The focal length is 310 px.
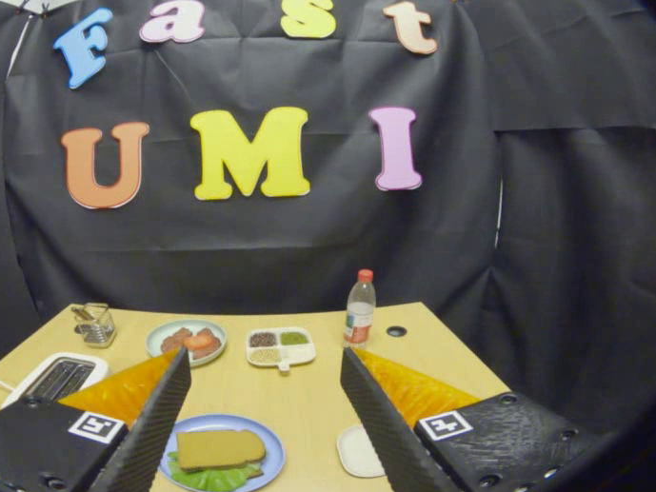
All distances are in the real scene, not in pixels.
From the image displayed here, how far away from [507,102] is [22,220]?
69.83 inches

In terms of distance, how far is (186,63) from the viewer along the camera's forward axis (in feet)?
2.360

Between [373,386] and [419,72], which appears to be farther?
[419,72]

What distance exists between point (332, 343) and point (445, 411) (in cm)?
69.8

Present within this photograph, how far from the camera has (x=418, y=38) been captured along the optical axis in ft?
2.702

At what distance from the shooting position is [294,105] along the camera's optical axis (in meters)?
0.841

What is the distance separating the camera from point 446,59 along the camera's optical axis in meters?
0.846

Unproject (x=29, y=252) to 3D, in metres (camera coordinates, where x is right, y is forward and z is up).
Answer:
(-1.013, 0.674, -0.062)

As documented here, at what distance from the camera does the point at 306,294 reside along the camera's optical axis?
101.3cm

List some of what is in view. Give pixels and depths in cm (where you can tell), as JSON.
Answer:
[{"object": "bottle", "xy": [360, 310], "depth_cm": 66.5}, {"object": "black-and-white square marker", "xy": [96, 426]}]

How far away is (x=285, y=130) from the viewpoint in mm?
858

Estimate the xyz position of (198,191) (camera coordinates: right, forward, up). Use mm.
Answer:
(-388, 853, 185)

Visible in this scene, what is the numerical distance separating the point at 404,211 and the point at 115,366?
98.4cm

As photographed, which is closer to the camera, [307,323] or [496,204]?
[307,323]

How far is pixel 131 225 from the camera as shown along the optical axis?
81.2cm

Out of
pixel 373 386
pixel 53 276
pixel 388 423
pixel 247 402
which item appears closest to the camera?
pixel 388 423

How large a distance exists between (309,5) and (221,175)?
0.779 m

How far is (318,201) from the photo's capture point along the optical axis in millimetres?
941
